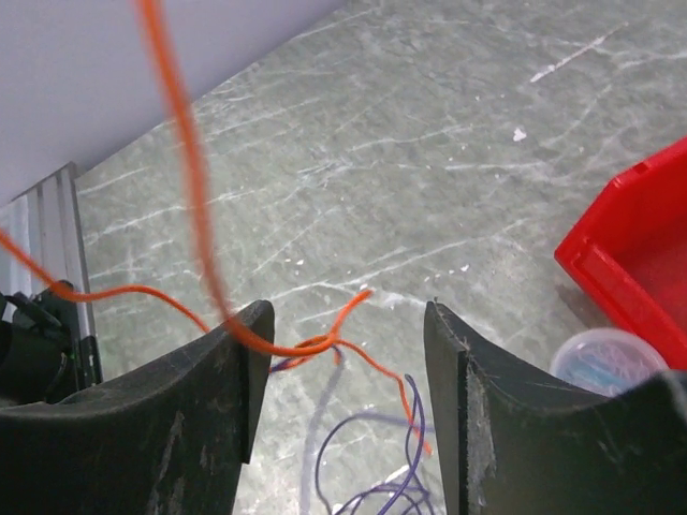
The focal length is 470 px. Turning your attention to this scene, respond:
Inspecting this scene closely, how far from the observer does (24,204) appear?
0.609 meters

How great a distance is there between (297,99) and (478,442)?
0.506 m

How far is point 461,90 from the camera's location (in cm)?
44.8

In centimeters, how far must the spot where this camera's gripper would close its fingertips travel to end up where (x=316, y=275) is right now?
25.7

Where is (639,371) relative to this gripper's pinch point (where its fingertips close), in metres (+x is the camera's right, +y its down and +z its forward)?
(0.158, 0.044, 0.093)

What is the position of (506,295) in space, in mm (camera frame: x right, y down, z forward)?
(120, 28, 336)

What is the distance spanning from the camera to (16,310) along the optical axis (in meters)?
0.489

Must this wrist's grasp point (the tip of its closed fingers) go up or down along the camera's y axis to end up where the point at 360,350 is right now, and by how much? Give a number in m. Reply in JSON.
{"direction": "down", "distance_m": 0.053}

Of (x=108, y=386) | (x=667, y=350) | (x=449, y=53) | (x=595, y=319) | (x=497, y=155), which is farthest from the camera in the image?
(x=449, y=53)

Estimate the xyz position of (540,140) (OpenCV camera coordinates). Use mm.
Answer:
(169, -101, 390)

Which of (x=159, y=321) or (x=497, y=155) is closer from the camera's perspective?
(x=497, y=155)

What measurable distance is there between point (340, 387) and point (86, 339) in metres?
0.271

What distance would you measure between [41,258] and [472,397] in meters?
0.601

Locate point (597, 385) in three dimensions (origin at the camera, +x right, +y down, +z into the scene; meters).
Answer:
(0.144, 0.072, 0.255)

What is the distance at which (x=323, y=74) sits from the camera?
0.535m

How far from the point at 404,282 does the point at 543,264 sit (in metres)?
0.106

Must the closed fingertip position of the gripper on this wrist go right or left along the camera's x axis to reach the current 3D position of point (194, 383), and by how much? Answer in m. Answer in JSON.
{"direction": "left", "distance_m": 0.029}

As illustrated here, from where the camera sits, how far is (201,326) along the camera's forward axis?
16.63 inches

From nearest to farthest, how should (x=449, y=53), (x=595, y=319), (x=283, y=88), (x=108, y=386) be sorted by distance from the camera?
(x=108, y=386)
(x=595, y=319)
(x=449, y=53)
(x=283, y=88)

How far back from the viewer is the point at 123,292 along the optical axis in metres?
0.478

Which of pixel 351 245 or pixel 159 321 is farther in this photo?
pixel 159 321

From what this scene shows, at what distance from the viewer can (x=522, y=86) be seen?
425mm

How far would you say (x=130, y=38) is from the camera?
0.542 meters

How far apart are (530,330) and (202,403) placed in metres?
0.280

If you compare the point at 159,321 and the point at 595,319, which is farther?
the point at 159,321

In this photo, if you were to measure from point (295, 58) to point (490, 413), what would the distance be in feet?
1.883

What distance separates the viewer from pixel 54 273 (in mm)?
529
